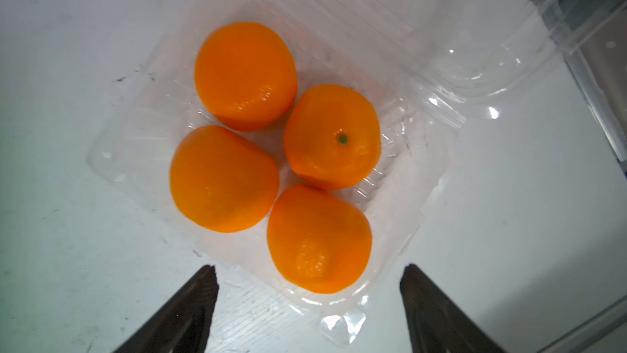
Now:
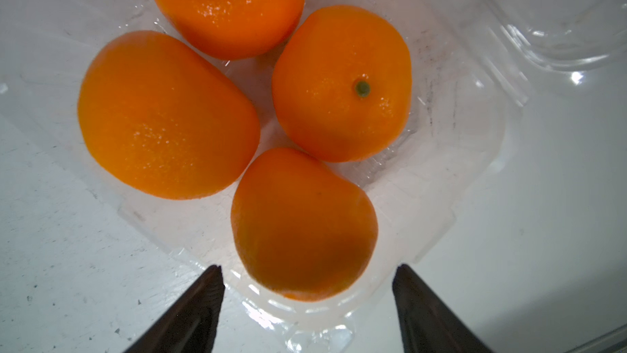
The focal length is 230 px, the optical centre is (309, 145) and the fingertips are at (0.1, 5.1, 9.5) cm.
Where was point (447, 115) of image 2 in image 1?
[420, 139]
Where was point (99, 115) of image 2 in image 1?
[183, 184]
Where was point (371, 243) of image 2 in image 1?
[368, 245]
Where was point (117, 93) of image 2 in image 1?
[196, 170]
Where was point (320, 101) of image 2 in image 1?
[316, 152]
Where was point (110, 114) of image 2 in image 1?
[193, 182]
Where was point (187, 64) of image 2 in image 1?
[231, 143]
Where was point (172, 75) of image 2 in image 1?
[224, 153]
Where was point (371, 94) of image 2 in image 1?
[349, 142]
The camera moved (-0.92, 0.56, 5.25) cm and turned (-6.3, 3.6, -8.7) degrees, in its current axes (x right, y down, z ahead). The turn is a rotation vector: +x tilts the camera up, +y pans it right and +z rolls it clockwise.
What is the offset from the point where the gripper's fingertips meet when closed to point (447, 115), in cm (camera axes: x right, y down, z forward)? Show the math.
Match in image 1: (420, 139)
Lens distortion: small
With the camera's turn undone = (420, 139) rotated by (6.3, -3.6, 8.7) degrees = (405, 130)
Disparity in x = 405 − 447 = -42 px
Pixels from centre = 405 − 309 = 96 px
Depth = (focal length × move right − pixels from centre × move ahead) / disparity = (230 × (-0.92) − 96 × 5.25) / (-42) = (-211.6 − 504) / (-42) = -715.6 / (-42) = 17.0 cm
Right of the camera = (x − centre x) × depth / focal length = (447 − 309) × 17.0 / 230 = 10.2 cm
Down from the camera = (y − centre y) × depth / focal length = (115 − 145) × 17.0 / 230 = -2.2 cm
From the fingertips = (right, down, depth) − fingertips = (10.2, -2.2, 17.0) − (0.1, 5.1, 9.5) = (10.1, -7.3, 7.5) cm
If I closed now, would that point be between the fingertips? no
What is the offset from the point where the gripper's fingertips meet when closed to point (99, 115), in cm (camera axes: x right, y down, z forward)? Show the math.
Match in image 1: (183, 184)
Lens distortion: small
With the camera's turn undone = (183, 184) rotated by (6.3, -3.6, 8.7) degrees = (162, 138)
Disparity in x = 162 − 99 = 63 px
Pixels from centre = 162 − 309 = -147 px
Depth = (focal length × move right − pixels from centre × move ahead) / disparity = (230 × (-0.92) − (-147) × 5.25) / 63 = (-211.6 − (-771.75)) / 63 = 560.15 / 63 = 8.9 cm
Right of the camera = (x − centre x) × depth / focal length = (99 − 309) × 8.9 / 230 = -8.1 cm
Down from the camera = (y − centre y) × depth / focal length = (115 − 145) × 8.9 / 230 = -1.2 cm
From the fingertips = (right, down, depth) − fingertips = (-8.1, -1.2, 8.9) − (0.1, 5.1, 9.5) = (-8.2, -6.3, -0.6) cm
If I closed now, would that point be between the fingertips? no
